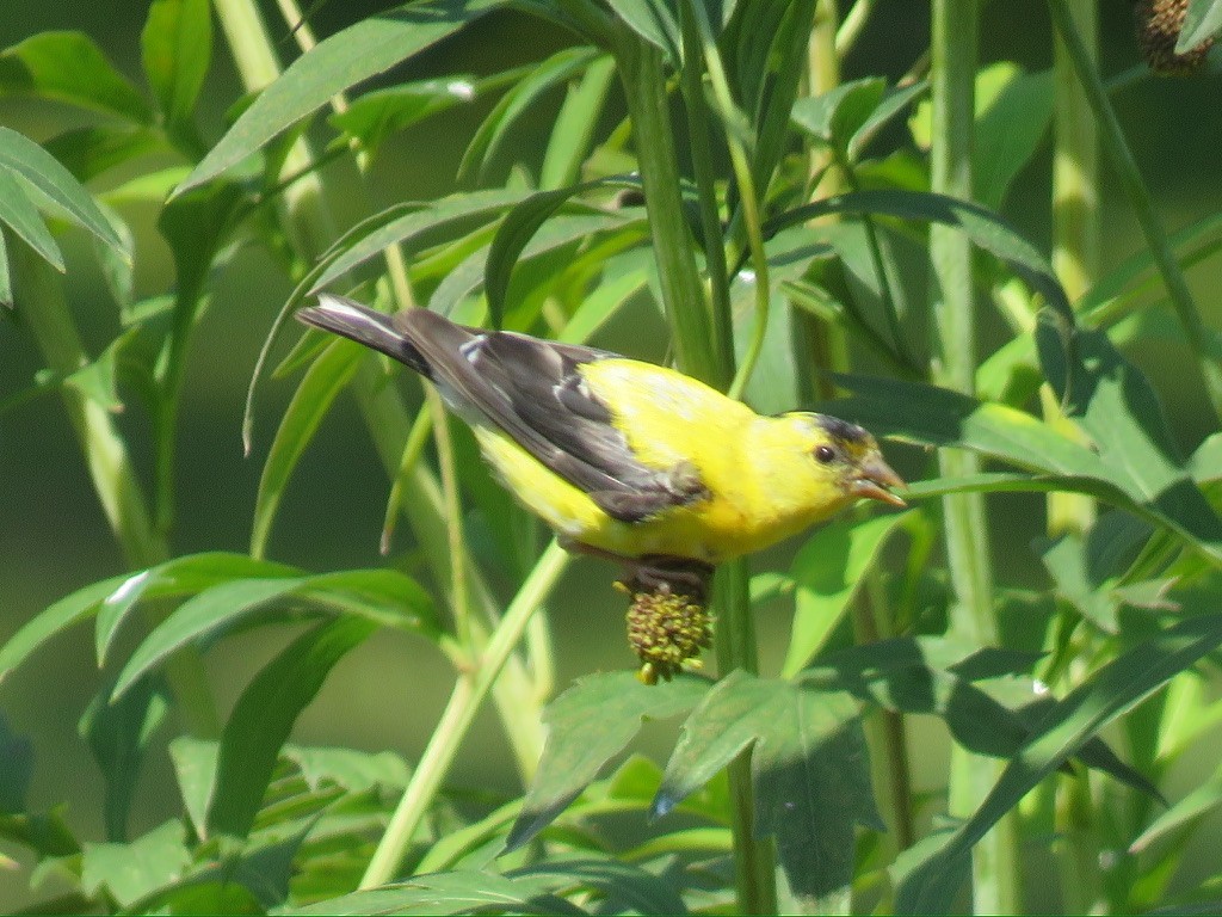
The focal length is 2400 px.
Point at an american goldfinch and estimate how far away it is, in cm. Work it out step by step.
Pixel: (629, 441)
Edges: (297, 313), (903, 504)
Size in pixels = sqrt((903 - 297)^2 + (504 - 313)^2) = 635 px
Actual size ≈ 13.4 cm
Depth = focal length * actual size / size in pixels = 2400 * 13.4 / 635 = 50.6 cm
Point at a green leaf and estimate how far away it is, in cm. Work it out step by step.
Pixel: (948, 216)
Edges: (771, 219), (1060, 283)
Size in pixels = sqrt((1060 - 771)^2 + (283 - 219)^2) = 296 px
Actual size ≈ 5.3 cm
Depth = focal length * actual size / size in pixels = 2400 * 5.3 / 296 = 43.0 cm
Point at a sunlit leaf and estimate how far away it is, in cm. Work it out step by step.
Pixel: (785, 771)
Edges: (713, 689), (852, 877)
Size in pixels = sqrt((852 - 713)^2 + (877 - 689)^2) = 234 px
Actual size ≈ 4.1 cm
Depth = focal length * actual size / size in pixels = 2400 * 4.1 / 234 = 42.1 cm
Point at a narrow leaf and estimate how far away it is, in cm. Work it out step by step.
Pixel: (273, 720)
Edges: (210, 830), (343, 617)
Size in pixels = sqrt((343 - 210)^2 + (830 - 617)^2) = 251 px
Actual size ≈ 5.3 cm
Depth = focal length * actual size / size in pixels = 2400 * 5.3 / 251 = 50.7 cm
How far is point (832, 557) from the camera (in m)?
0.502
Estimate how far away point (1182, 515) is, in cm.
43.5
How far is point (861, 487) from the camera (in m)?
0.502
